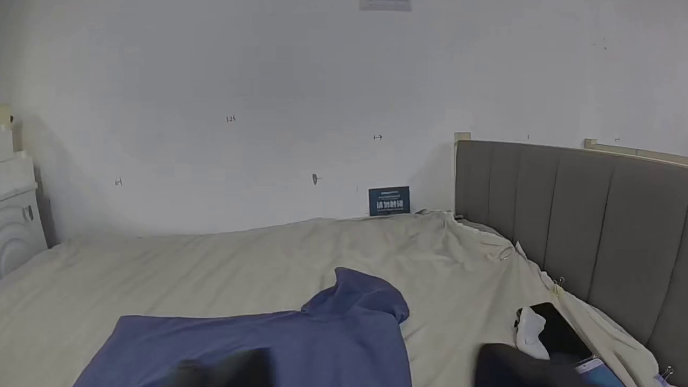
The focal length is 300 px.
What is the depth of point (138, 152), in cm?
106.4
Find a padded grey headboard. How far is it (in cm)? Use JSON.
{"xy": [628, 216], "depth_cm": 37.6}
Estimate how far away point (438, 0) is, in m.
1.089
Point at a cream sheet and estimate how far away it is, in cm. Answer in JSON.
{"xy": [474, 298], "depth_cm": 57.2}
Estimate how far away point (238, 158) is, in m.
1.153
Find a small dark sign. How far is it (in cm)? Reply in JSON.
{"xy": [389, 199], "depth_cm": 129.1}
